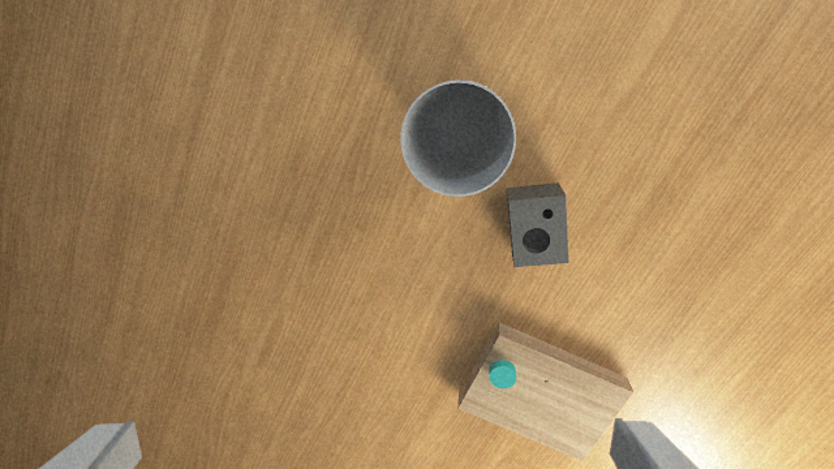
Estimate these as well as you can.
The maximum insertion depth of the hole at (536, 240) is 0.011 metres.
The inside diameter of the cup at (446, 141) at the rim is 0.085 metres.
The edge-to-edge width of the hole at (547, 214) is 0.010 metres.
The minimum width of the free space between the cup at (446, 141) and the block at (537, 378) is 0.177 metres.
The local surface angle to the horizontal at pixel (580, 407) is 0°.
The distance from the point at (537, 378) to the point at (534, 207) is 0.199 metres.
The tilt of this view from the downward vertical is 21°.
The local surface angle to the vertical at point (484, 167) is 6°.
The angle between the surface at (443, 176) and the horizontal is 86°.
